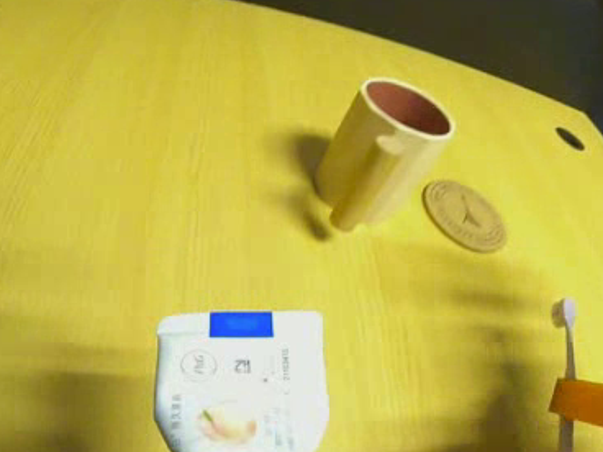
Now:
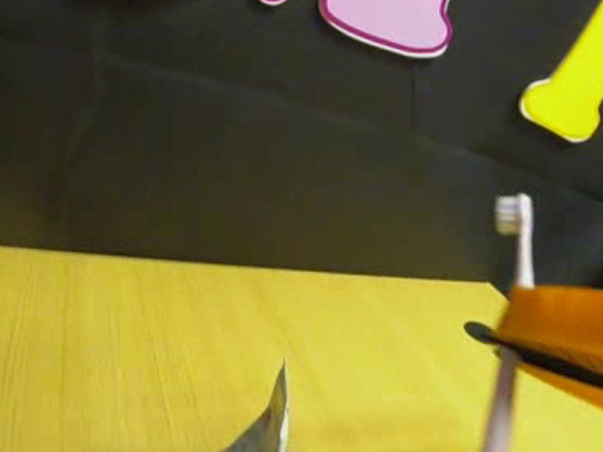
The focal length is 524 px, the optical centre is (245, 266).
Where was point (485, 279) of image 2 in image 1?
[579, 107]
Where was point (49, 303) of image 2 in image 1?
[235, 33]
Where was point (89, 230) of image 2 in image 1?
out of view
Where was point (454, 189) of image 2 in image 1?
[563, 18]
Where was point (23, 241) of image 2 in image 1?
out of view
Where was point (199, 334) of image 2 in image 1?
[347, 73]
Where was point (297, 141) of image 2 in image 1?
out of view
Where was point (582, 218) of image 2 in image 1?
out of view
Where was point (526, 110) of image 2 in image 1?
out of view
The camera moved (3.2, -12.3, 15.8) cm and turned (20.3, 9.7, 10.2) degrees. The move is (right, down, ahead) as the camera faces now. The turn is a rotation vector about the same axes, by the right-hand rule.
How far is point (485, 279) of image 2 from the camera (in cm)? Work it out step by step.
Match in image 1: (579, 107)
Lens distortion: too large to triangulate
Depth by eye ~ 72.6 cm
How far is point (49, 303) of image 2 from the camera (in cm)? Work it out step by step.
Match in image 1: (235, 33)
Lens distortion: too large to triangulate
Depth by eye ~ 46.3 cm
